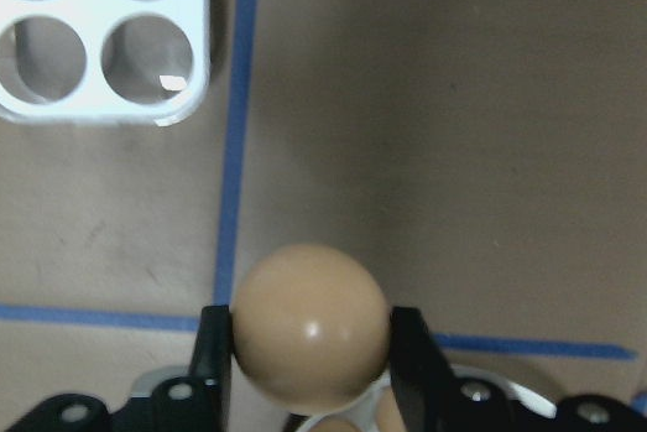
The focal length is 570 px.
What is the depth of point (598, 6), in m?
0.26
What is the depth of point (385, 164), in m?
0.28
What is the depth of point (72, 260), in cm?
30.2
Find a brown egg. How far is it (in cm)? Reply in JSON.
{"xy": [309, 310], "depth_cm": 13.7}
